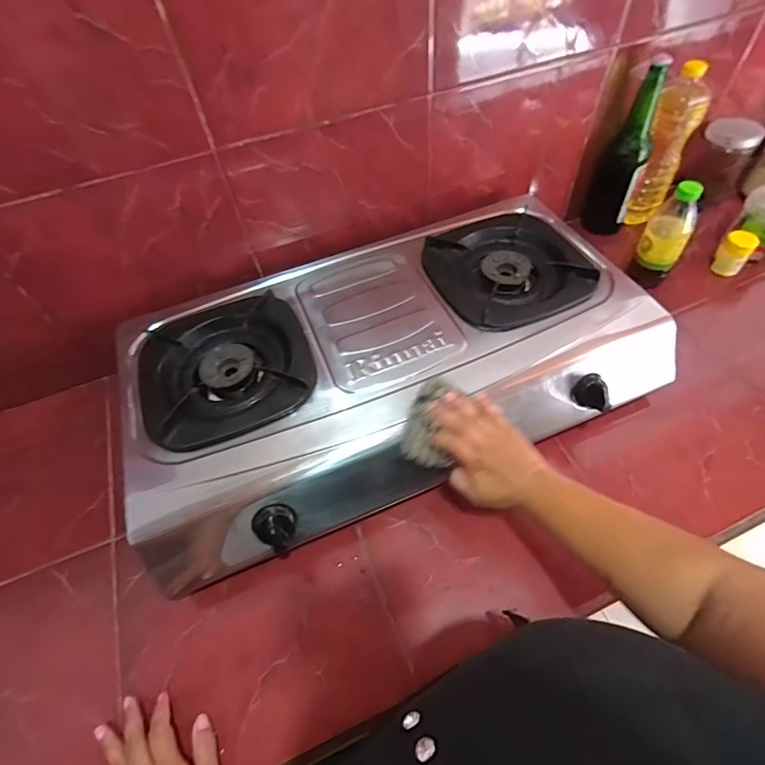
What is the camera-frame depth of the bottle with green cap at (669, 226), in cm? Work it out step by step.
Opposite edges: (694, 180), (648, 270)
Real span parallel to the image plane ≈ 16.3 cm
Apparent span = √((694 − 648)² + (270 − 180)²) = 101 px
Focal length ≈ 430 px
Distance from the camera = focal length × real span / apparent span = 430 × 16.3 / 101 = 69.4 cm
